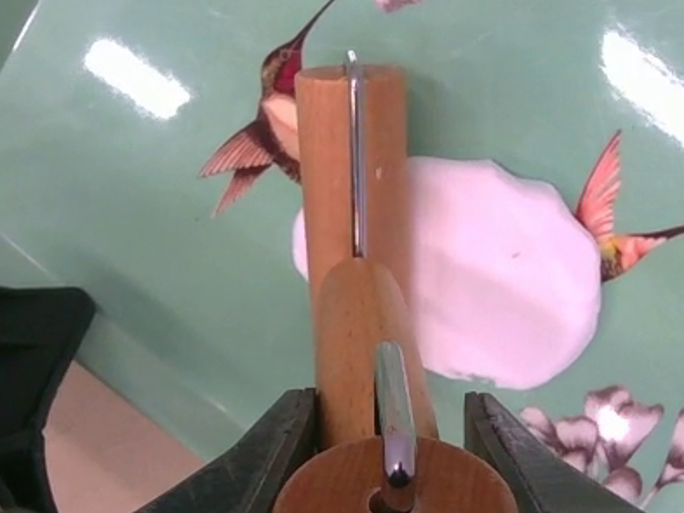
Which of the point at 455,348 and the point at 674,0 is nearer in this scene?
the point at 674,0

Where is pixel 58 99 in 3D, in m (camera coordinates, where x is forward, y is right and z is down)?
(0.271, -0.097, -0.054)

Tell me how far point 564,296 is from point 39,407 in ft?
0.54

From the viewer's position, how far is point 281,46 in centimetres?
24.5

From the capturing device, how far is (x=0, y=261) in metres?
0.30

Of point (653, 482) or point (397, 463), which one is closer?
point (397, 463)

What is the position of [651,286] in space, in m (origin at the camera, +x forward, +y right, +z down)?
(0.239, 0.102, 0.010)

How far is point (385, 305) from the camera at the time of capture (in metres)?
0.16

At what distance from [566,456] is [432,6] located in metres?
0.16

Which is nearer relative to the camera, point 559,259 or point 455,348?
point 559,259

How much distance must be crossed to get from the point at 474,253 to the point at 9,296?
15.3cm

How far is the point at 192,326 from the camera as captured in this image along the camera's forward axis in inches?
11.26

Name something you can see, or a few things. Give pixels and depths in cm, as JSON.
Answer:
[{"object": "rolling pin", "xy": [350, 204], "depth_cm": 20.7}, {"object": "green tray", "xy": [93, 188], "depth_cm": 27.8}, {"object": "dough", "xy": [510, 282], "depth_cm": 24.5}]

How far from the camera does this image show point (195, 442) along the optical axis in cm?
30.3

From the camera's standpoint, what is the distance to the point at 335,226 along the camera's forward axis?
0.685 feet

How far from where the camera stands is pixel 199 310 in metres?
0.28

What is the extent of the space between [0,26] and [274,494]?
0.23 meters

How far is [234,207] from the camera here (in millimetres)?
267
